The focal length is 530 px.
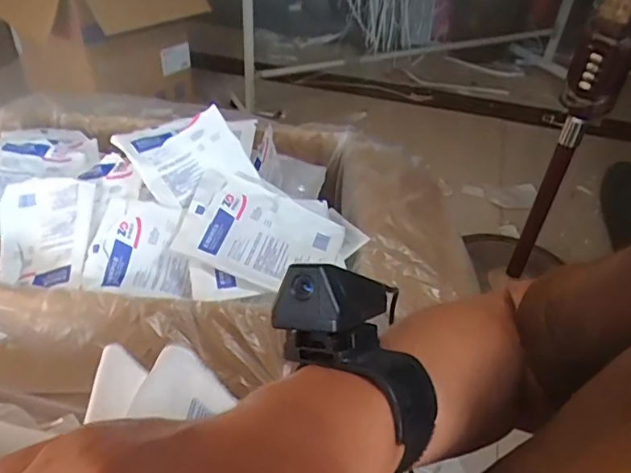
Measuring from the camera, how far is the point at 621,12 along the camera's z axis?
922mm

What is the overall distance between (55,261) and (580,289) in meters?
0.623

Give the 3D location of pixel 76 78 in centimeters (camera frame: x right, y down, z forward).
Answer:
(-81.8, -54.0, 182.2)

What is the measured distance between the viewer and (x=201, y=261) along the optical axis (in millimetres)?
632

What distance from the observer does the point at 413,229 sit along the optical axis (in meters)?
0.789

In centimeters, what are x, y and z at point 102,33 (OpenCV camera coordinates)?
(-69.0, -65.8, 172.8)

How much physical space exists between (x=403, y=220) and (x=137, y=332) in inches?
15.91

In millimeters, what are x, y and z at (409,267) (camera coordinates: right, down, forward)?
(123, 41, 698)

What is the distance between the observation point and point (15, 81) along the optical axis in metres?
1.824

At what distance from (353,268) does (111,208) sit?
0.319 meters

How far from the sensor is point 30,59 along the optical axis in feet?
5.873

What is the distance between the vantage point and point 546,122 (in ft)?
8.514

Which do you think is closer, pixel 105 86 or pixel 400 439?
pixel 400 439

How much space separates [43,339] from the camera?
0.582m

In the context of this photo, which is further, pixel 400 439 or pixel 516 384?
pixel 516 384

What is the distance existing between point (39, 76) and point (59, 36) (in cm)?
17.7

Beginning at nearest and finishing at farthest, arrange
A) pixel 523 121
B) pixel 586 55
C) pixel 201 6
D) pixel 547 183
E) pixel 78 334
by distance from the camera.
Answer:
pixel 78 334 → pixel 586 55 → pixel 547 183 → pixel 201 6 → pixel 523 121

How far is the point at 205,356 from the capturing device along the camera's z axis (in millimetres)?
605

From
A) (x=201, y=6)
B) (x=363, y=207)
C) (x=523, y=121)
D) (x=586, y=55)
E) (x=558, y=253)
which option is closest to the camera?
(x=363, y=207)

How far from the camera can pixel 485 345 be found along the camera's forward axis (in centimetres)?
28.2

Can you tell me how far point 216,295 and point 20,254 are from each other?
0.292 metres

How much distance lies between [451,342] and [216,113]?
524 millimetres

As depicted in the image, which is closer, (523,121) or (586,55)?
(586,55)
